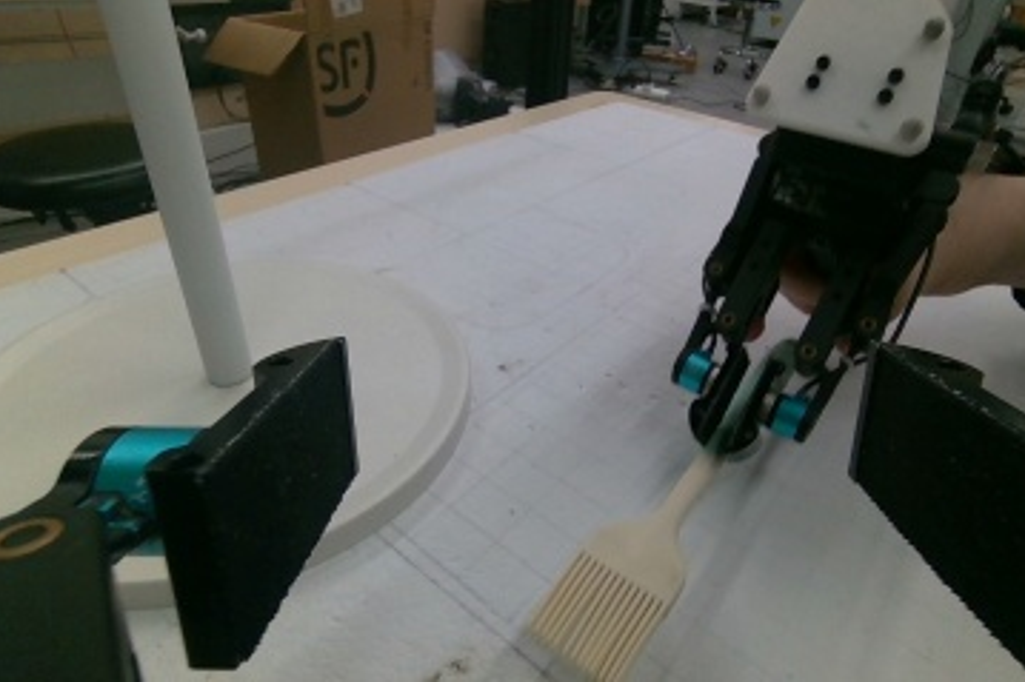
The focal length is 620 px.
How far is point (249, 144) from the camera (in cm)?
243.8
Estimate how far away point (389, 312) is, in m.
0.32
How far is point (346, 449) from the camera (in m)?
0.10
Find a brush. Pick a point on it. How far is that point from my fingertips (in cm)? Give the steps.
Where the fingertips would meet: at (595, 380), depth ~ 11.4 cm
Brush: at (606, 603), depth ~ 17.9 cm
Forward = object depth - fingertip depth = 17.9 - 11.4 = 6.5 cm
Right of the fingertips ~ 0.9 cm
Down from the fingertips ~ 6.9 cm
Straight-line distance = sqrt(forward**2 + right**2 + down**2) = sqrt(6.5**2 + 0.9**2 + 6.9**2) = 9.5 cm
